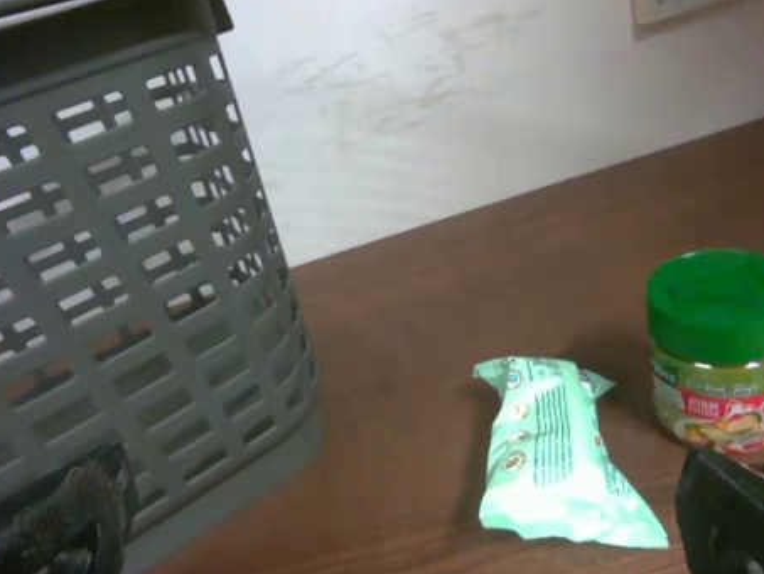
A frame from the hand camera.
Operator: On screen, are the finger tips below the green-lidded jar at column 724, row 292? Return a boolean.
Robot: True
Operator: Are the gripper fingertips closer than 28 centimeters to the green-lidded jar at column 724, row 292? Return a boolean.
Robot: True
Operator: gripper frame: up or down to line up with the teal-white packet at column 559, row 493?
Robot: down
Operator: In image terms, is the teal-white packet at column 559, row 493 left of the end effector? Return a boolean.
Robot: False
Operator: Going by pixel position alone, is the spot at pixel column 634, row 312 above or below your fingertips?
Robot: Above
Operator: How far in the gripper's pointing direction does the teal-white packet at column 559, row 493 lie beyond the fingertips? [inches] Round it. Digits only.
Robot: 4
